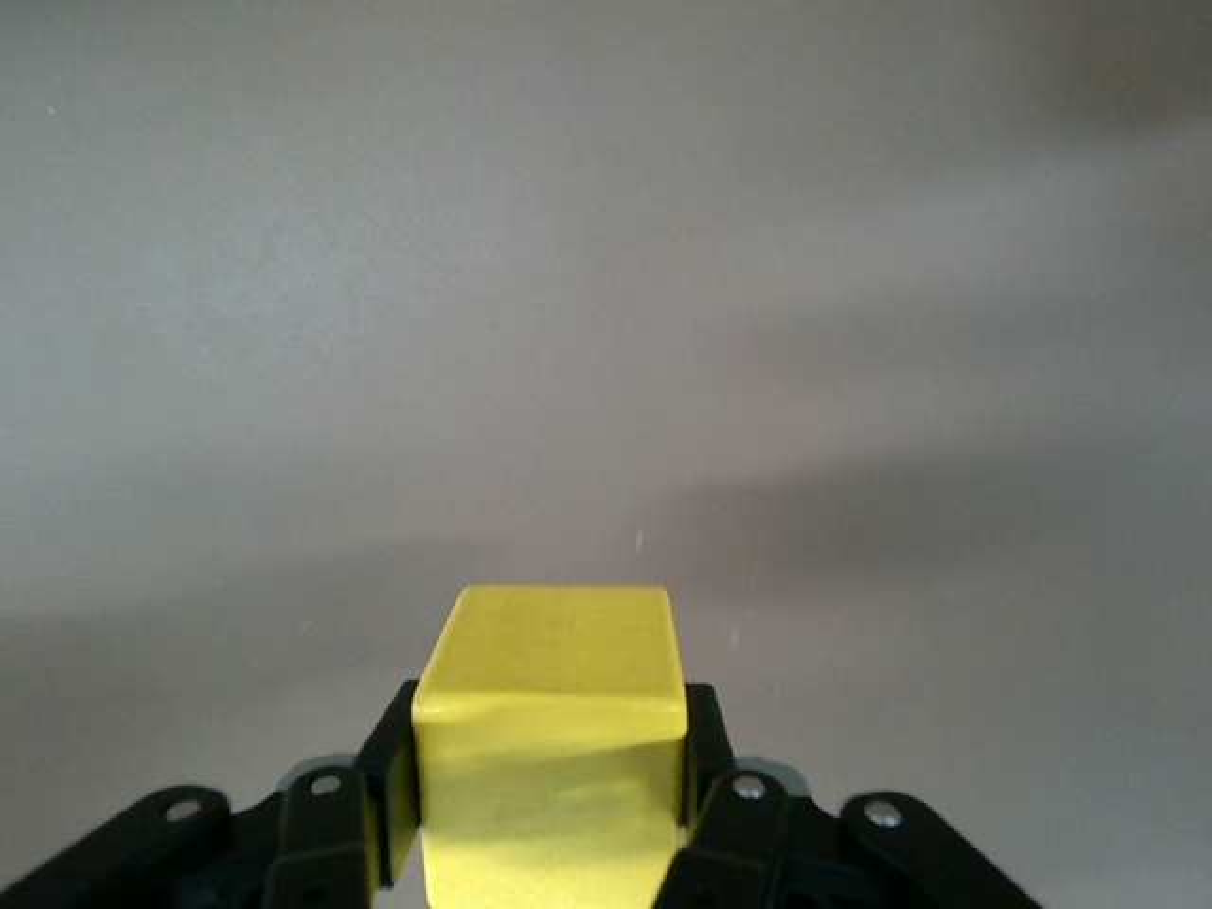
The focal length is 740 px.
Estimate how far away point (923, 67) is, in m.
0.289
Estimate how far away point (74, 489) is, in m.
0.353
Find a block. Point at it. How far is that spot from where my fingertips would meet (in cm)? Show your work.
Where the fingertips would meet: at (562, 724), depth ~ 16.4 cm
Block: at (550, 705), depth ~ 12.8 cm
Ahead = object depth - fingertip depth = 12.8 - 16.4 = -3.6 cm
Right of the fingertips ~ 0.0 cm
Down from the fingertips ~ -1.6 cm
Straight-line distance = sqrt(ahead**2 + right**2 + down**2) = sqrt((-3.6)**2 + 0.0**2 + (-1.6)**2) = 3.9 cm
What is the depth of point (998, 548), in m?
0.333
